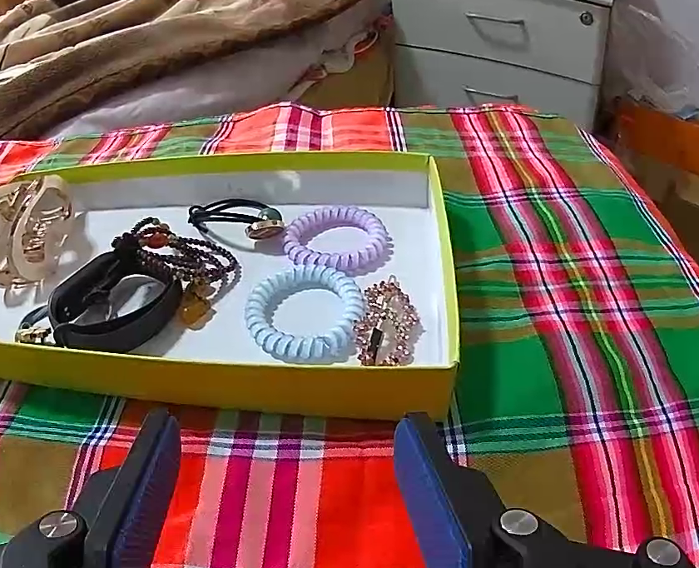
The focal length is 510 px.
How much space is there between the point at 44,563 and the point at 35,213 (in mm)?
272

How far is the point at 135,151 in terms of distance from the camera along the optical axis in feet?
1.18

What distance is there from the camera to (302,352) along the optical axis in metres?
0.21

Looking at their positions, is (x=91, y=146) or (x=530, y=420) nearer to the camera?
(x=530, y=420)

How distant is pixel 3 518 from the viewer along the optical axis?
0.15 m

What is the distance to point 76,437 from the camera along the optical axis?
179 millimetres

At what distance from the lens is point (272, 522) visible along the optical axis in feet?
0.52

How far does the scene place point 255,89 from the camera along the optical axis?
0.68m

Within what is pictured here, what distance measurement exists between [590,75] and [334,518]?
828 mm

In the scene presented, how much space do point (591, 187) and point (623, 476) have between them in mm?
206

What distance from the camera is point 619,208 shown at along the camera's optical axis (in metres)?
0.29

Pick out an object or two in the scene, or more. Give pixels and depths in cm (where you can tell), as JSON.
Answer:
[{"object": "purple coil tie", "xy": [338, 238]}, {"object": "rhinestone clip", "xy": [388, 321], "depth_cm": 22.3}, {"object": "beaded bracelet", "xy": [180, 255]}, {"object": "blue coil tie", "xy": [304, 313]}, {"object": "black hair tie", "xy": [234, 217]}]

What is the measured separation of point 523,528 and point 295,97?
0.78 meters

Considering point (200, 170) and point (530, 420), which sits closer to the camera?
point (530, 420)

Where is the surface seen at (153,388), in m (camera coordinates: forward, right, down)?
(0.188, -0.077, 0.041)

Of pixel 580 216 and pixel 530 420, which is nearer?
pixel 530 420

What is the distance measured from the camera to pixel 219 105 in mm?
626

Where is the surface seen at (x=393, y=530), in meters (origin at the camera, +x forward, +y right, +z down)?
(0.158, 0.016, 0.082)
